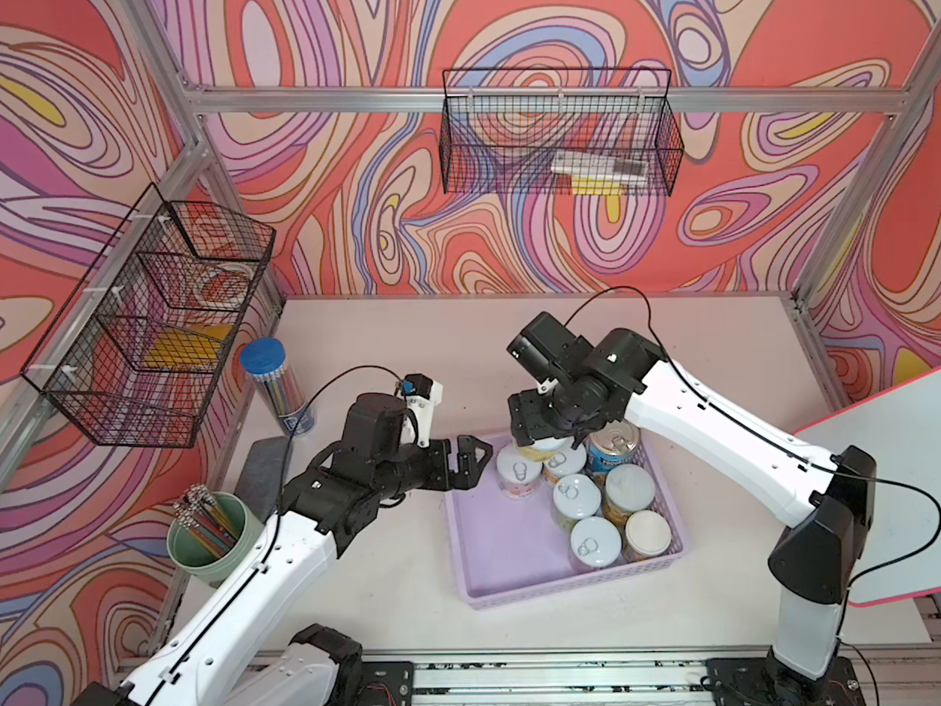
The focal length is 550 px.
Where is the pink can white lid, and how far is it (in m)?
(595, 541), 0.827 m
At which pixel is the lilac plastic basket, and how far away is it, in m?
(517, 550), 0.874 m
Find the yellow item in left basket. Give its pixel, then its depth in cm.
(199, 347), 72.8 cm
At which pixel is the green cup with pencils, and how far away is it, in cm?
(199, 509), 74.0 cm
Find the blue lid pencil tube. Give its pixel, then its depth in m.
(266, 359), 0.867 m
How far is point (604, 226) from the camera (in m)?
1.141
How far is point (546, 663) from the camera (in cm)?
78.6
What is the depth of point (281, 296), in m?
1.247
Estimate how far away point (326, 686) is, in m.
0.623
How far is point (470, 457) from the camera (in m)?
0.697
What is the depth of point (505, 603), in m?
0.808
